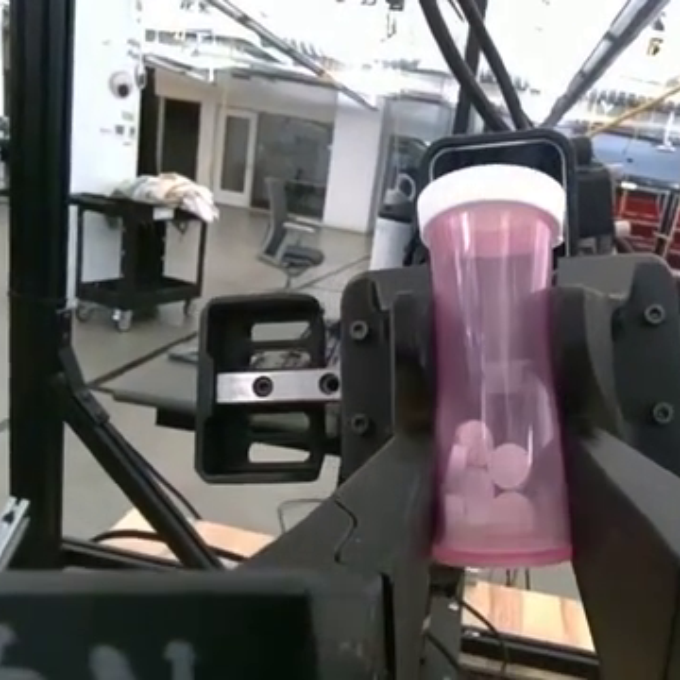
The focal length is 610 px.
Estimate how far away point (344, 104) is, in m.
5.18
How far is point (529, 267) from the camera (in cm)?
10.5
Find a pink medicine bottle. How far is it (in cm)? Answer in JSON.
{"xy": [495, 435], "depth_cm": 9.9}
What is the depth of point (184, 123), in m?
5.10
